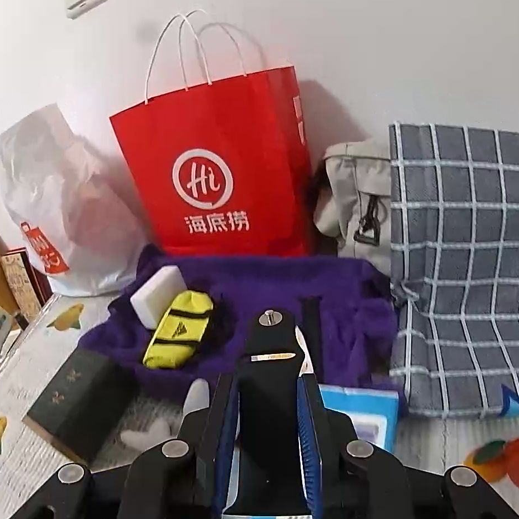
hey, quick one: which side does the yellow pouch need to scoot toward to be centred horizontally in the picture?

right

How far should the yellow pouch @ (x=178, y=333) move left/right, up/down and forward/back, in the camera's frame, to reach where the white sponge block @ (x=154, y=298) is? Roughly is fine.

left: 4 cm, up: 4 cm, forward: 2 cm

